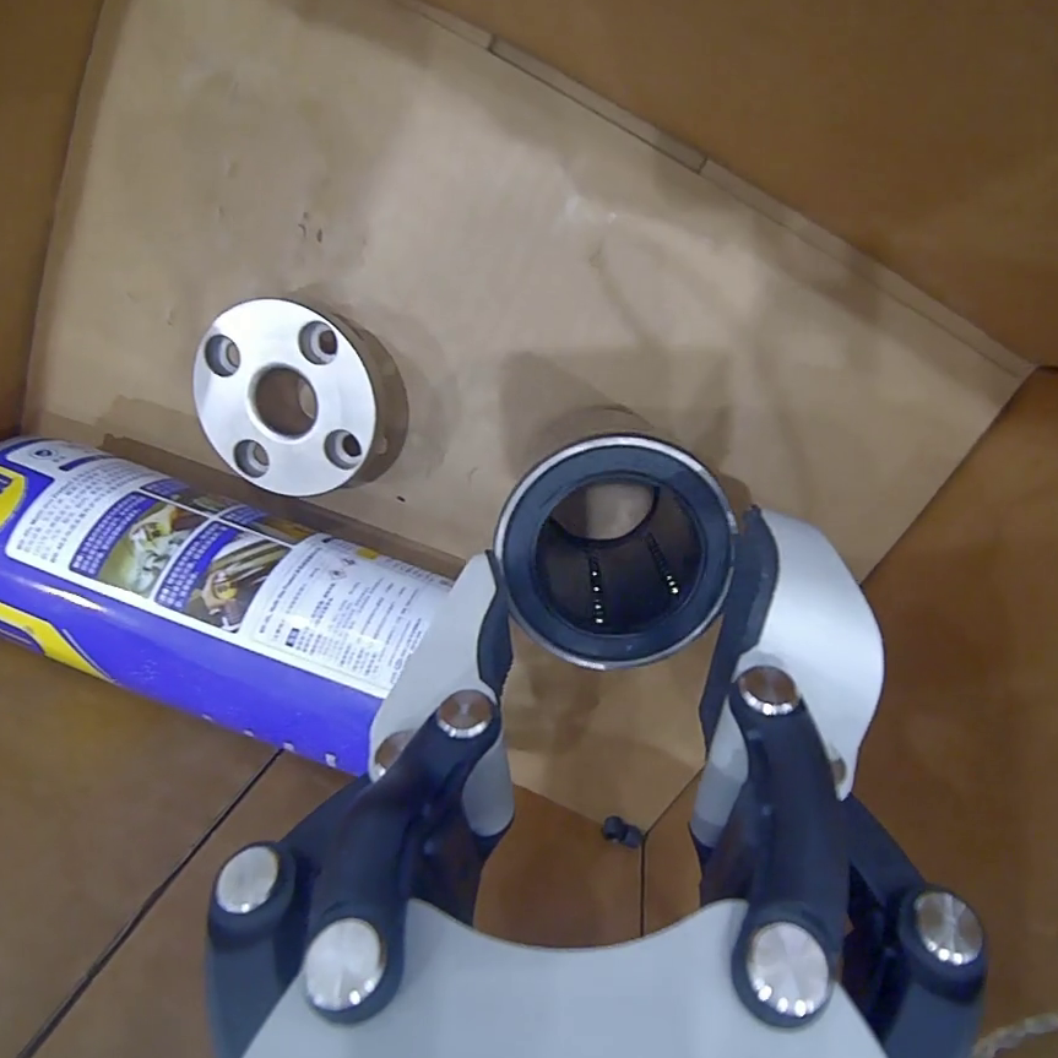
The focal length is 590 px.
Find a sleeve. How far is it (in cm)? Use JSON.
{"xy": [616, 548], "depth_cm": 17.0}
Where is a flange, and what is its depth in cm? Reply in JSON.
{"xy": [285, 400], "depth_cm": 17.2}
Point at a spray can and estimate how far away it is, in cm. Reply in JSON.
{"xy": [174, 575], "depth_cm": 15.1}
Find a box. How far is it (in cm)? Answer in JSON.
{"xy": [1057, 244], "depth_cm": 9.6}
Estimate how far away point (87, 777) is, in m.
0.158
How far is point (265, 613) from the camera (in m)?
0.152
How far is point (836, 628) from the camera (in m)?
0.086
